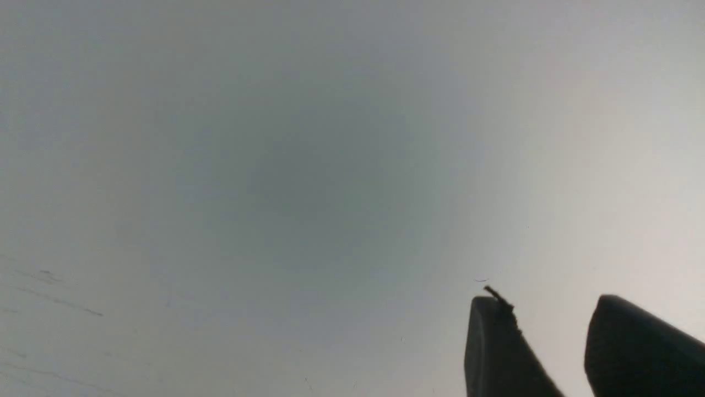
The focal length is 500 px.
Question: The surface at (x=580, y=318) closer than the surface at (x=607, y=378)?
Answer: No.

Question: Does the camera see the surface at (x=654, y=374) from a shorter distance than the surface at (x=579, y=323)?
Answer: Yes.

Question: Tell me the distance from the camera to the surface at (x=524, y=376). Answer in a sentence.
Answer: Relative to the camera, the surface at (x=524, y=376) sits at a depth of 0.085 meters.

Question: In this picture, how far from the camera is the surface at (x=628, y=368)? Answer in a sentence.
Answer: The distance between the camera and the surface at (x=628, y=368) comes out to 0.098 meters.

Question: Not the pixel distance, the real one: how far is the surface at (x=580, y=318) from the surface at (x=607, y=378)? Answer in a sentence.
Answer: The surface at (x=607, y=378) lies at a distance from the surface at (x=580, y=318) of about 0.164 meters.

